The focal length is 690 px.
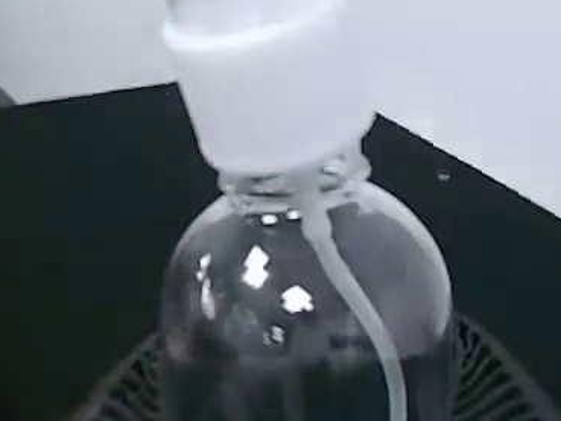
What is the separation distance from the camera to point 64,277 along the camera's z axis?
1.002ft

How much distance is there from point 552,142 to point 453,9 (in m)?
0.10

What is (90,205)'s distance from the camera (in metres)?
0.35

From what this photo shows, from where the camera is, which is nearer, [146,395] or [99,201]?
[146,395]

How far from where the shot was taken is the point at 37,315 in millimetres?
286

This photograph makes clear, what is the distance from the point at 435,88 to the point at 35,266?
0.28m

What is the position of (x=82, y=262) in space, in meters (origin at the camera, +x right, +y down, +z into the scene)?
(-0.086, 0.023, 0.315)

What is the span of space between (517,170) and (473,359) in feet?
1.15

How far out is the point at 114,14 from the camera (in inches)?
29.61

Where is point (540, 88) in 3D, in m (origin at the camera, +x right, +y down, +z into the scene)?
(0.155, -0.073, 0.399)

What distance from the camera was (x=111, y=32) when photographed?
769mm

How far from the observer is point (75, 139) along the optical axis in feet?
1.29

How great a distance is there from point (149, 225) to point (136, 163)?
2.17 inches

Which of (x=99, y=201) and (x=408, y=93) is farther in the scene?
(x=408, y=93)

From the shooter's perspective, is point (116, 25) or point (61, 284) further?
point (116, 25)

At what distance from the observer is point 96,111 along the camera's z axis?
0.42 m

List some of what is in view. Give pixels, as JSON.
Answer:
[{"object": "clear plastic bottle", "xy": [307, 353]}]

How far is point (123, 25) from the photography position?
2.447 ft
